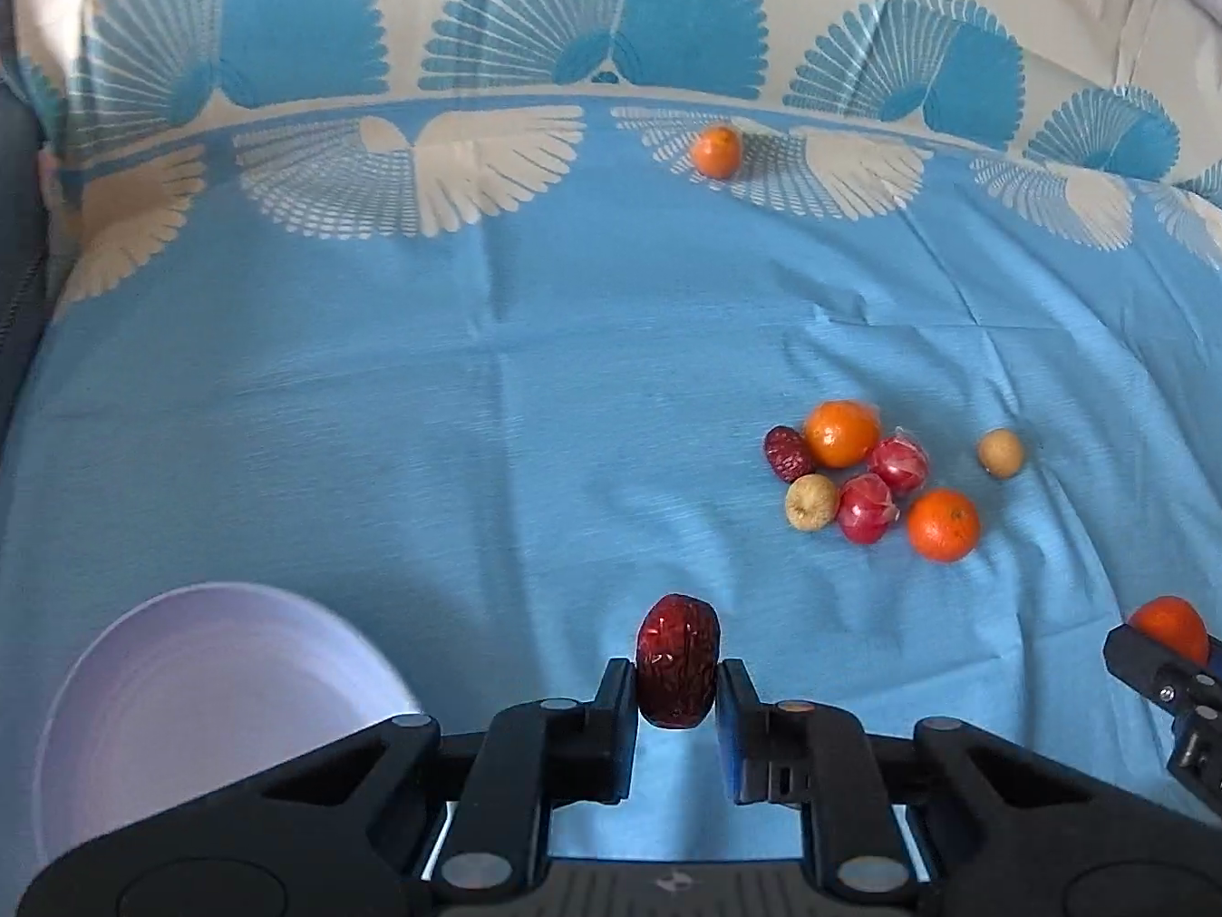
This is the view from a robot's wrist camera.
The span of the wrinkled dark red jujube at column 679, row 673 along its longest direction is 2.9cm.
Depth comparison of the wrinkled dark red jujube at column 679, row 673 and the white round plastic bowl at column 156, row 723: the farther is the white round plastic bowl.
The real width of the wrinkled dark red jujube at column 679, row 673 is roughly 1.7cm.
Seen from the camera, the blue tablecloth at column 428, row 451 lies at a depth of 31.5cm.
